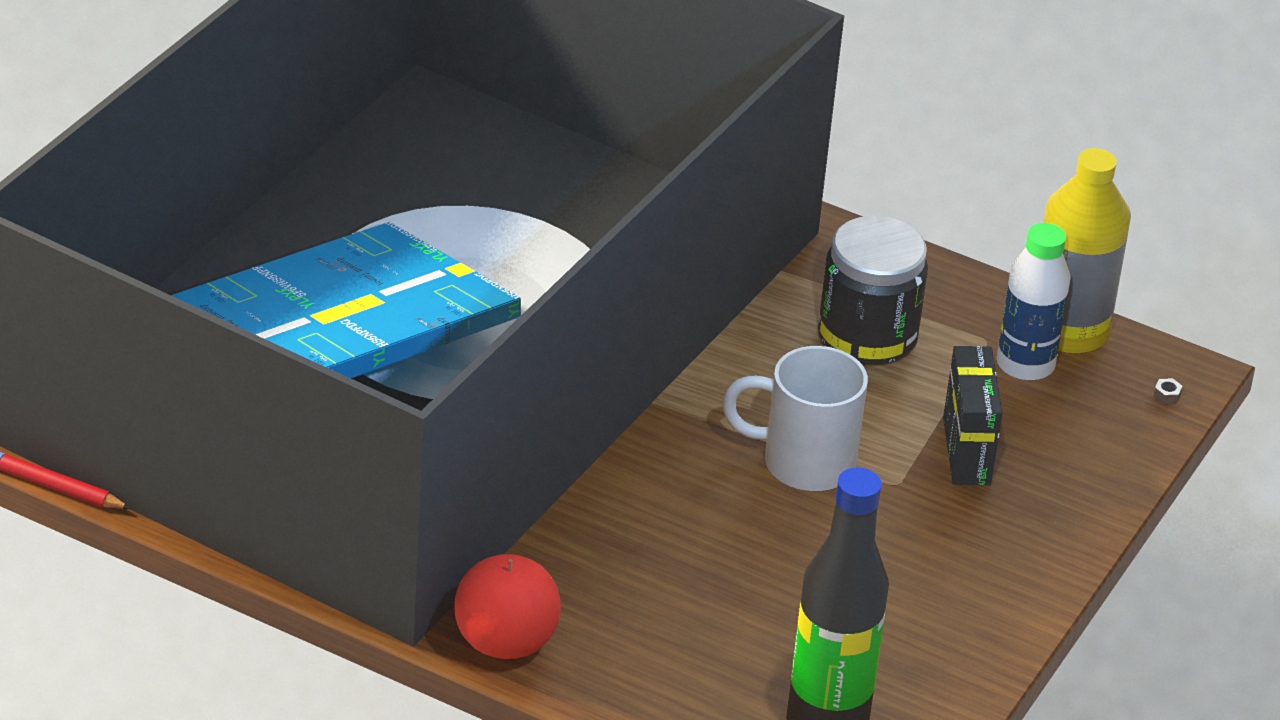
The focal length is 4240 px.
(1) Can you tell how far the mug at <808, 416> is from the camera?
Solution: 10.5 feet
(2) The bottle at <841, 611> is less than 20 feet from camera, true? (yes/no)
Solution: yes
(3) So how far away from us is the book at <359, 300> in this picture?
Solution: 10.8 feet
(4) Give the 3D distance separating the mug at <808, 416> and the bottle at <841, 611>.
Solution: 0.9 feet
(5) The spot at pixel <53, 132> vs the spot at pixel <146, 274>, which is nearer the lens?
Solution: the spot at pixel <146, 274>
(6) I need to know which is nearer the camera, the spot at pixel <428, 697> or the spot at pixel <699, 246>.
Solution: the spot at pixel <699, 246>
(7) The spot at pixel <160, 346> is how far from the camera?
Solution: 10.0 feet
